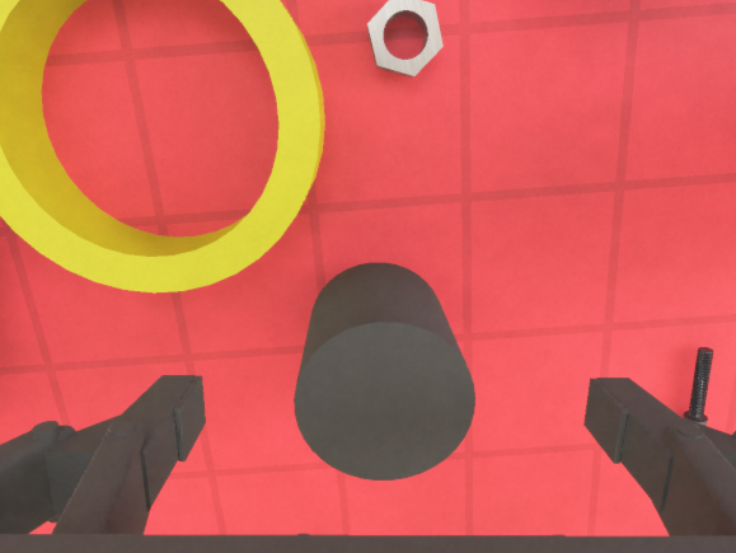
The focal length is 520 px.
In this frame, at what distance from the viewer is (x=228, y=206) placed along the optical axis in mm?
170

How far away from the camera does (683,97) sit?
6.43 inches

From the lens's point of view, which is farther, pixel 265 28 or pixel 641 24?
pixel 641 24

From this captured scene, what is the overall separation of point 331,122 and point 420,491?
0.145m

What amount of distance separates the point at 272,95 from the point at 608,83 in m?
0.104

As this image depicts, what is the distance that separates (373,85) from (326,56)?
16 millimetres

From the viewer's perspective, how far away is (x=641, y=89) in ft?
0.532

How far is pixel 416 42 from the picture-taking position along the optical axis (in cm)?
15.7

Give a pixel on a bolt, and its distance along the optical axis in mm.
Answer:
[701,387], 189 mm

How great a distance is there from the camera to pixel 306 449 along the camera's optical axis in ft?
0.657

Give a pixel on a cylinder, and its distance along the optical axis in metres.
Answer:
(381, 376), 0.133 metres

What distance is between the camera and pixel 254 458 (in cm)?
20.1

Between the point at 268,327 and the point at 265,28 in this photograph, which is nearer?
the point at 265,28

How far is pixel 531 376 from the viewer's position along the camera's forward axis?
19.3 centimetres

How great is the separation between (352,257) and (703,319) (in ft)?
0.419

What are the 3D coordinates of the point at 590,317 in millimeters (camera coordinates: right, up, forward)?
(79, -14, 186)

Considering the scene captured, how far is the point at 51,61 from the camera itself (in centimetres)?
15.6

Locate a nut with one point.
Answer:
[426, 24]

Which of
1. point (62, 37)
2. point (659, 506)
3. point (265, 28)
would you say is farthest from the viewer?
point (62, 37)

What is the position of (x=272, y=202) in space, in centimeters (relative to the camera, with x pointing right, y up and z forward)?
(-2.7, 2.1, 14.6)
